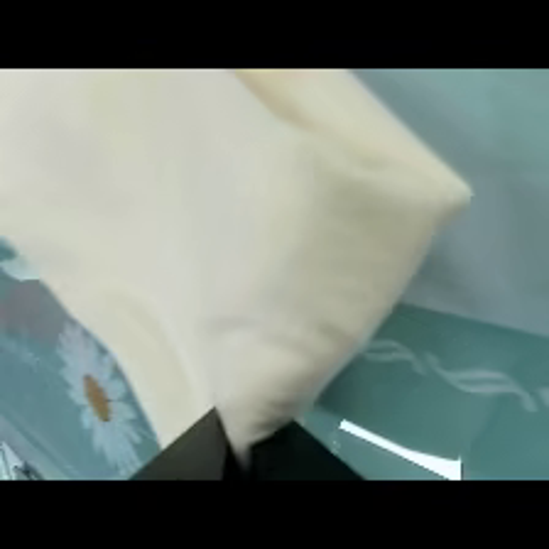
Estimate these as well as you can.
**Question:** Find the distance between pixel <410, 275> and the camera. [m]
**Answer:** 0.175 metres from the camera.

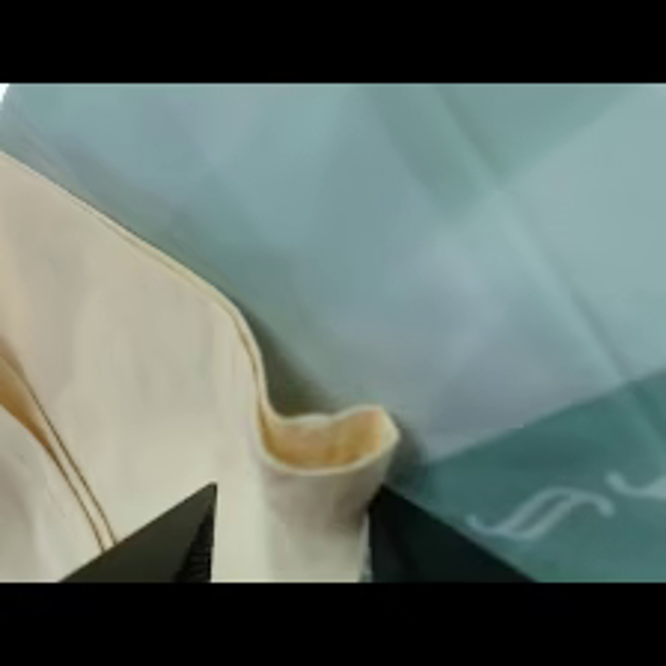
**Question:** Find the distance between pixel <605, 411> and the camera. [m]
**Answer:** 0.144 metres from the camera.

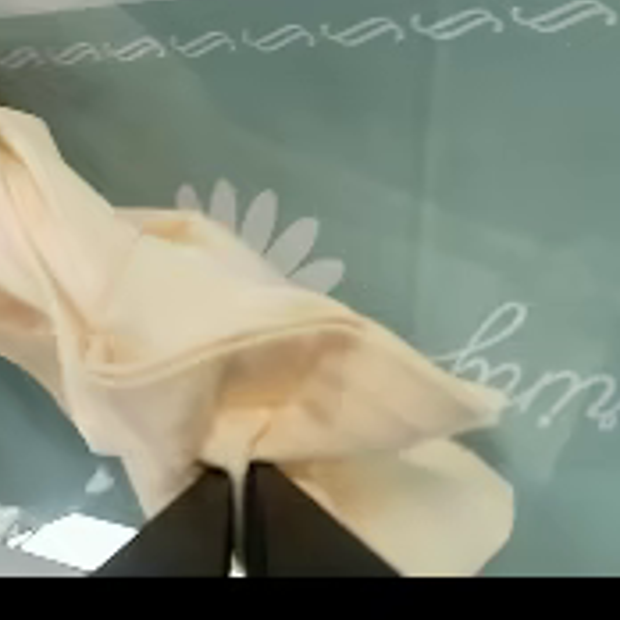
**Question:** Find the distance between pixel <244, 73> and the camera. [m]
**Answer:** 0.323 metres from the camera.

